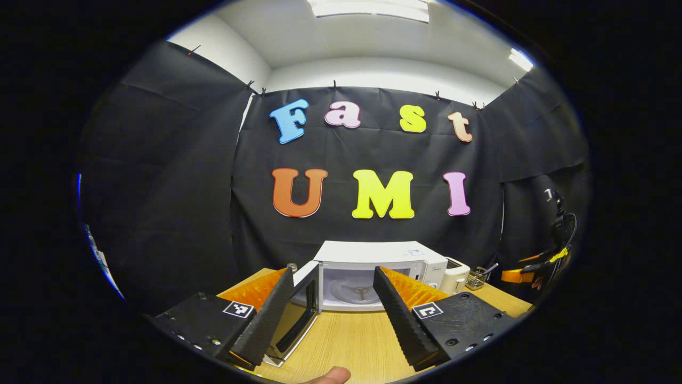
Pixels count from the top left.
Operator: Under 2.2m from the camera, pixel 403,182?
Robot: yes
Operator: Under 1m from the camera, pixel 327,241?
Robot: yes
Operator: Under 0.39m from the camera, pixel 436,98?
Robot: no
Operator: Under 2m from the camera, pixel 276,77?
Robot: yes
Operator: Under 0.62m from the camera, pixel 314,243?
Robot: no
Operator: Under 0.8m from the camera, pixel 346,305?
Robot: yes
